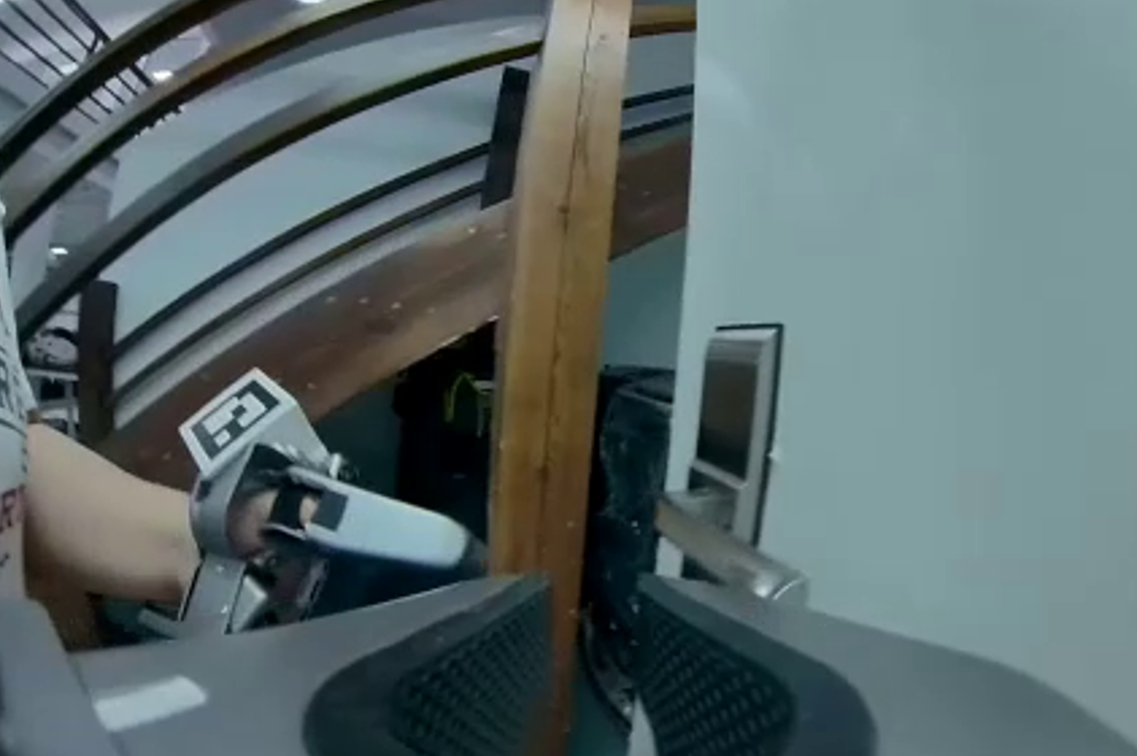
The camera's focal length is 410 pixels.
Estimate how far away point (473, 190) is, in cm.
200.6
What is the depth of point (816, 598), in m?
0.199
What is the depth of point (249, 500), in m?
0.170
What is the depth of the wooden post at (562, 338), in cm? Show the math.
Physical size ≈ 15.8 cm
Opposite edges: (501, 333), (597, 341)
Apparent size = √((597 - 501)² + (341 - 333)²) = 96 px
Distance = focal length · physical size / apparent size = 410 · 15.8 / 96 = 67.5 cm
